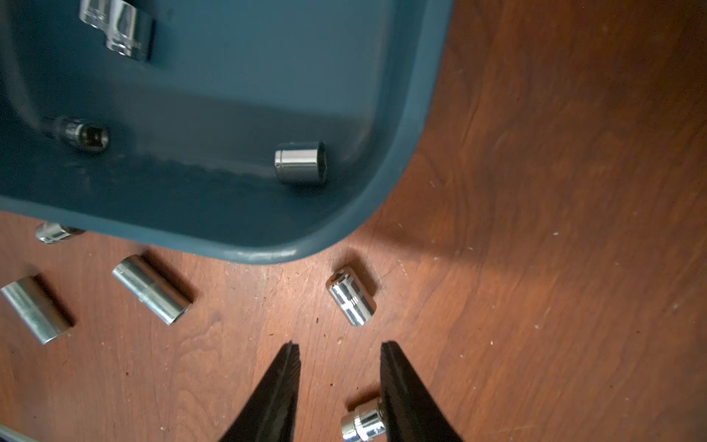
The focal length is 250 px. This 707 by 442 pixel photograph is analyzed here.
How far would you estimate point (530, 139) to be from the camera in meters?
0.146

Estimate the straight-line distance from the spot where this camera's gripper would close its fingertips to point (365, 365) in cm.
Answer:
11.9

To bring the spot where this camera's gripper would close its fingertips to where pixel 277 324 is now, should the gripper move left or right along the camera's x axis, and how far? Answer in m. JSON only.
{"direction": "left", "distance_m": 0.055}

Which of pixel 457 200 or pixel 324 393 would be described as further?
pixel 324 393

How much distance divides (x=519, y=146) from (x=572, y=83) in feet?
0.123

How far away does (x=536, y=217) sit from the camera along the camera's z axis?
6.04 inches

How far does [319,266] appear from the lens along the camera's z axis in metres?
0.187

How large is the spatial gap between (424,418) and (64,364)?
349 millimetres

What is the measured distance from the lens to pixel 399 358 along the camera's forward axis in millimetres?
86

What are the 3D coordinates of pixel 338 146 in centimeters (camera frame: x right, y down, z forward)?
(-0.3, -3.9, 14.4)

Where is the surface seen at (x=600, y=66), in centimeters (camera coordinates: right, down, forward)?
(13.6, -7.5, 13.2)

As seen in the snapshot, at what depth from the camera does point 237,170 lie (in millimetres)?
150

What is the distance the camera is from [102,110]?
160mm

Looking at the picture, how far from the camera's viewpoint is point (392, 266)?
178 mm

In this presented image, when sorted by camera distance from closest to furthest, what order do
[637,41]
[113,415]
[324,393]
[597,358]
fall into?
[637,41] < [597,358] < [324,393] < [113,415]

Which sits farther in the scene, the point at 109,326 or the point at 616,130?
the point at 109,326

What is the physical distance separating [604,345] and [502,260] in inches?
3.18

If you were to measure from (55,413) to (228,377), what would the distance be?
0.218 m

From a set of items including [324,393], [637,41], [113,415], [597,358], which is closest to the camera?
[637,41]

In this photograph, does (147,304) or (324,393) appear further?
(324,393)

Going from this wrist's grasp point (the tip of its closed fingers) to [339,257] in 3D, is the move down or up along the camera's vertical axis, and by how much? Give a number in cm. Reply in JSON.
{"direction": "up", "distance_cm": 2.4}

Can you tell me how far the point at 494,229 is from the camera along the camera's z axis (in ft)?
0.523

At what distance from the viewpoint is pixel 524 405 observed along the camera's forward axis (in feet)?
0.581

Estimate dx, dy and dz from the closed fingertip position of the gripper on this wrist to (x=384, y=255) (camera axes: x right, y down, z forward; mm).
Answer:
(28, -26, 82)

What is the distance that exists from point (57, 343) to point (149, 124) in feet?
0.761

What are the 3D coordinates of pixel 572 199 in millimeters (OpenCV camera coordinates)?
(136, -10, 148)

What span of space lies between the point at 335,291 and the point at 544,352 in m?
0.147
